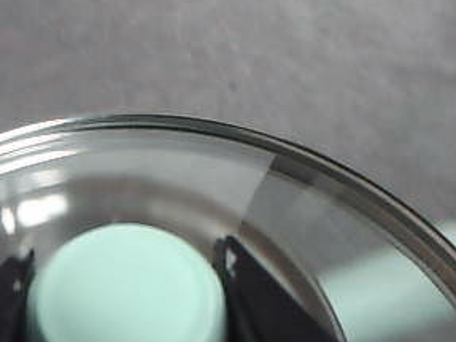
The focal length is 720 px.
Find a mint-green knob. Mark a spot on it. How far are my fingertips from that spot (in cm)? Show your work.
Where the fingertips would meet: at (132, 266), depth ≈ 12.3 cm
Mint-green knob: at (126, 322), depth ≈ 9.5 cm
Ahead = object depth - fingertip depth = 9.5 - 12.3 = -2.8 cm
Right of the fingertips ≈ -0.1 cm
Down from the fingertips ≈ 0.0 cm
Straight-line distance = √(ahead² + right² + down²) = √((-2.8)² + (-0.1)² + 0.0²) = 2.8 cm
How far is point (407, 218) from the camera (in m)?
0.160
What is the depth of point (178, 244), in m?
0.105
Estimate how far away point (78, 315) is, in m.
0.095
